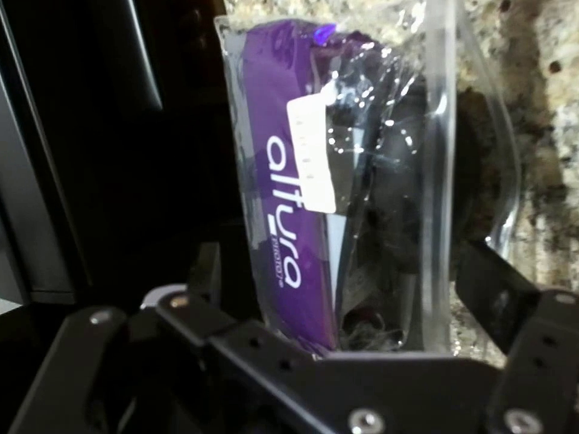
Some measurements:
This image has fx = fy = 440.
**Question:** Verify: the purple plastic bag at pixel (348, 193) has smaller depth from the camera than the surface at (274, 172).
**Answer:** yes

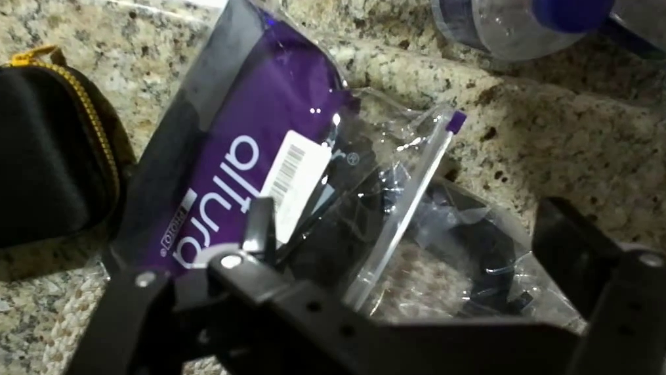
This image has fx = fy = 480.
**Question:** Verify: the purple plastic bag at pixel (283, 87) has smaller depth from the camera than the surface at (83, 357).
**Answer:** no

